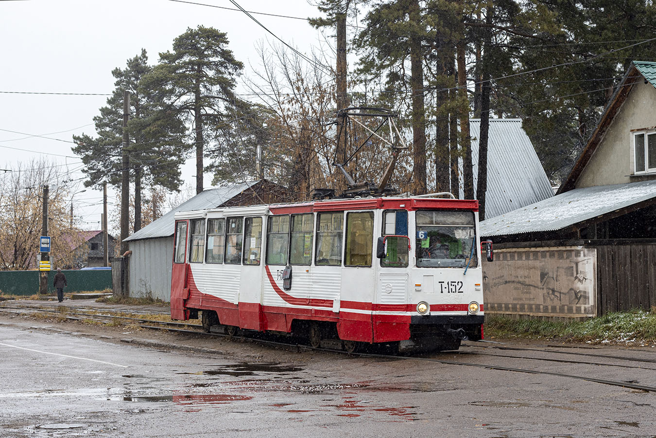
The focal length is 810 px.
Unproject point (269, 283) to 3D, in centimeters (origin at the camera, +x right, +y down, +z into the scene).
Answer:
(-133, 147, 1838)

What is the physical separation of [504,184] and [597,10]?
1018 cm

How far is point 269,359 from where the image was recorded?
16.5 metres

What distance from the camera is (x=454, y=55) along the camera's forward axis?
2819 centimetres

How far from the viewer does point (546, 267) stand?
64.7 ft

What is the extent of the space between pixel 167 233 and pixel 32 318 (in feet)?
26.8

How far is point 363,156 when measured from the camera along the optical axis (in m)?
26.7

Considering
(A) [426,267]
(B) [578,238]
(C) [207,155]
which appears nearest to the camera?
(A) [426,267]

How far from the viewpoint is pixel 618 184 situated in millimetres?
24766

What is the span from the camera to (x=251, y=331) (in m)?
20.6

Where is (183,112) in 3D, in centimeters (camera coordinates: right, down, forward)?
(-954, -707, 5344)

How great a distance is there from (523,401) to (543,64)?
1933 centimetres

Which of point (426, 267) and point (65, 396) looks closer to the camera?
point (65, 396)

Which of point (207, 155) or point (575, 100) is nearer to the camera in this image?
point (575, 100)

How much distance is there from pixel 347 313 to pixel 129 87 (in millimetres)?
57537

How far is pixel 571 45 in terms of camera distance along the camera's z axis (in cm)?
2727

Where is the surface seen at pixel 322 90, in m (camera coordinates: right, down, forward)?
(-0.18, -4.20, 26.33)

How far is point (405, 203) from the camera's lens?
15.4m

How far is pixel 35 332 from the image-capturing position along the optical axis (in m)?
24.7

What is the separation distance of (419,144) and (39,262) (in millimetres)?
30348

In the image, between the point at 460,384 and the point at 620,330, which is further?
the point at 620,330

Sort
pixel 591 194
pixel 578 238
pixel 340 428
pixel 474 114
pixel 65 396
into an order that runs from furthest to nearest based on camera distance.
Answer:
pixel 474 114 → pixel 591 194 → pixel 578 238 → pixel 65 396 → pixel 340 428

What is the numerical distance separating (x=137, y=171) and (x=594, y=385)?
187 feet
